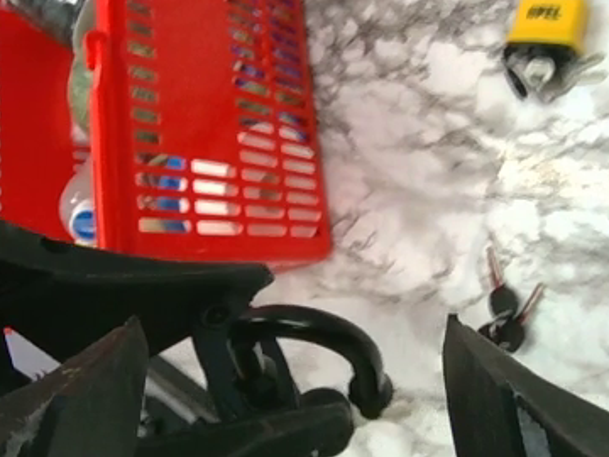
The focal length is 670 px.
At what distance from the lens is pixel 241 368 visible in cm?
21.1

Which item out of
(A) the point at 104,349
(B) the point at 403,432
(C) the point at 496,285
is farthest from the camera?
(B) the point at 403,432

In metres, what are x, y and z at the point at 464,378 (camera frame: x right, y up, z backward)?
(0.031, -0.029, -0.128)

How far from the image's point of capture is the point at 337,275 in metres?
0.59

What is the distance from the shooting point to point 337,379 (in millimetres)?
576

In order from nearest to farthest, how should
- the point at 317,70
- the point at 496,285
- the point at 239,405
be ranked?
the point at 239,405
the point at 496,285
the point at 317,70

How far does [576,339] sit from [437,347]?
0.362 feet

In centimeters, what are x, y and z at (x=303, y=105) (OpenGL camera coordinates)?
(0.0, 11.0, -60.6)

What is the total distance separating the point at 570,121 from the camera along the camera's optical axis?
44.7cm

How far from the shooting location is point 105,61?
1.391 feet

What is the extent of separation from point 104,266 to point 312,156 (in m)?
0.40

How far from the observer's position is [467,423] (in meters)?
0.12

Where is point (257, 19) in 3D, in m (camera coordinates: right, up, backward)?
(-0.040, 0.180, -0.580)

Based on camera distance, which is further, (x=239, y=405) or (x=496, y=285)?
(x=496, y=285)

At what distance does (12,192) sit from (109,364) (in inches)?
24.34

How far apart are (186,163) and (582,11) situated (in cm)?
28.5

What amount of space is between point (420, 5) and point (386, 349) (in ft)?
0.93

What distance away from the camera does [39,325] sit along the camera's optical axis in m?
0.20

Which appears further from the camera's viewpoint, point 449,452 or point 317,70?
point 317,70

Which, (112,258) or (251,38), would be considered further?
(251,38)

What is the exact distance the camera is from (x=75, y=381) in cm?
10.8

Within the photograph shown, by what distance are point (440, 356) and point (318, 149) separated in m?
0.22

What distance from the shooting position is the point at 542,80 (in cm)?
45.0
